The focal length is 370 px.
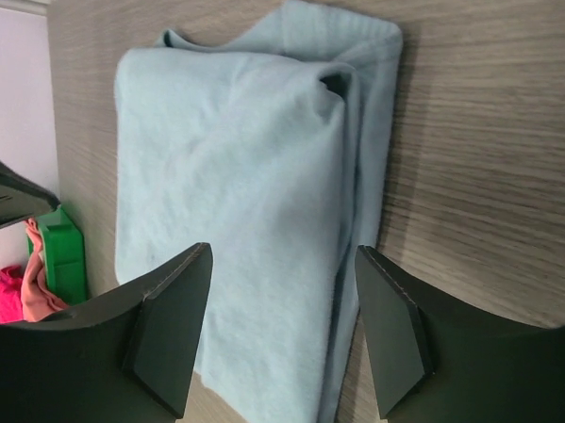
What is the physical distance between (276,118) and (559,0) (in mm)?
104

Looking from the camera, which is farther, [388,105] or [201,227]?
[201,227]

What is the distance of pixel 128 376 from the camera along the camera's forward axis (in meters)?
0.075

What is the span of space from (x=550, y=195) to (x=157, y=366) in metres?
0.131

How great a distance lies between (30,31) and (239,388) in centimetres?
81.4

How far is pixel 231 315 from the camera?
206 millimetres

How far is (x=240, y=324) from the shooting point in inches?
7.94

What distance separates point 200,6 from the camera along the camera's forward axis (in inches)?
10.74

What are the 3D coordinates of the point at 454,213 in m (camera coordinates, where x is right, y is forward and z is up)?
(0.069, 0.146, -0.001)

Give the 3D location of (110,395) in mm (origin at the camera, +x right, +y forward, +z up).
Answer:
(-32, 70, -35)

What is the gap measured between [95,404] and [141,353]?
1.4cm

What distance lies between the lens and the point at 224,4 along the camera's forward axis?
0.822ft

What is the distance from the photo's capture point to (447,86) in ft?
0.467

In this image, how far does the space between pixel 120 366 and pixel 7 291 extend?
33.51 inches

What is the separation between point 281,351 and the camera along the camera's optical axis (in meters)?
0.185

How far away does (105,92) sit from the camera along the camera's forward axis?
467 millimetres

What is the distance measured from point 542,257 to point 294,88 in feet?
0.359

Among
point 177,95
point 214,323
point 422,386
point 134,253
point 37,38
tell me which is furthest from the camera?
point 37,38

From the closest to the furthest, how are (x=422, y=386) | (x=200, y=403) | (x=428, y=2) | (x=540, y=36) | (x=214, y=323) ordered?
1. (x=422, y=386)
2. (x=540, y=36)
3. (x=428, y=2)
4. (x=214, y=323)
5. (x=200, y=403)

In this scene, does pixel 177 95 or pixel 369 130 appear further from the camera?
pixel 177 95

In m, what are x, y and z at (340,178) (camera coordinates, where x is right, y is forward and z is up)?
(0.025, 0.158, 0.014)

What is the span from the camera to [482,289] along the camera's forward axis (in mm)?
141

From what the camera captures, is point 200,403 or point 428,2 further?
point 200,403
